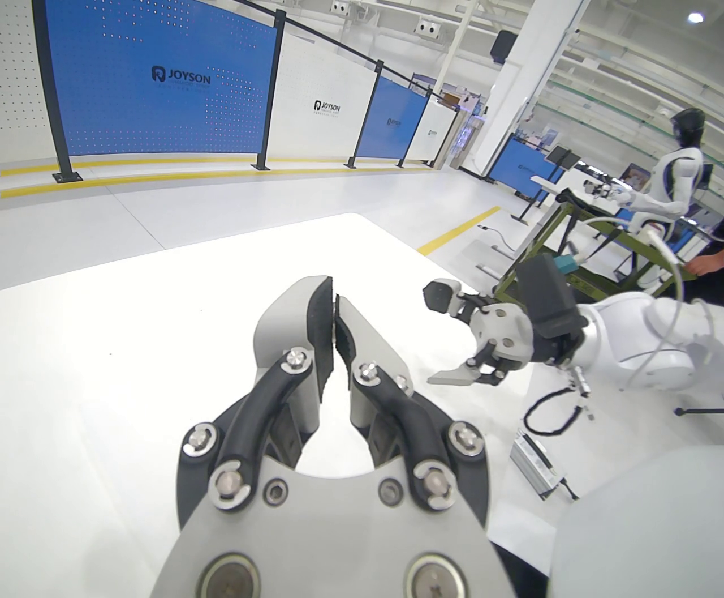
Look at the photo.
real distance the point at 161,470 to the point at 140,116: 2.2 metres
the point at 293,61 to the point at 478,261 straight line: 2.3 metres
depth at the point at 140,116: 1.6 metres
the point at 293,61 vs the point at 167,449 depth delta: 1.9 metres
